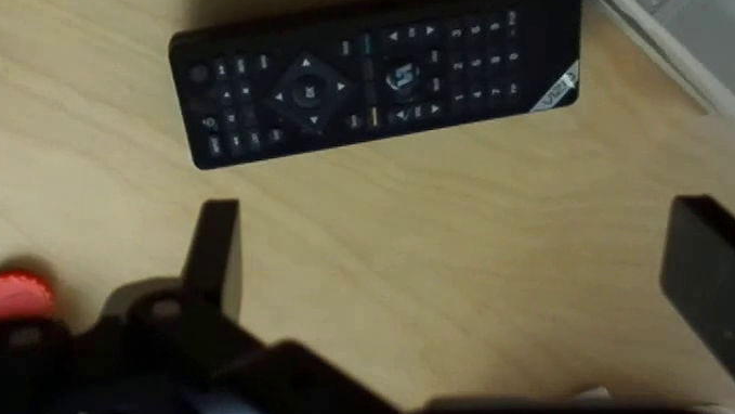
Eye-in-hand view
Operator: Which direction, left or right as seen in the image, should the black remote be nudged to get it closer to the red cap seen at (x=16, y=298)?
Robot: left
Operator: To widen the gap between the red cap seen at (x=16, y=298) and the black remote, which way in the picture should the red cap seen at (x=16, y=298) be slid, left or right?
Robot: left
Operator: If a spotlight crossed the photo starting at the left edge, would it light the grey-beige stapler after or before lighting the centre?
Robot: after
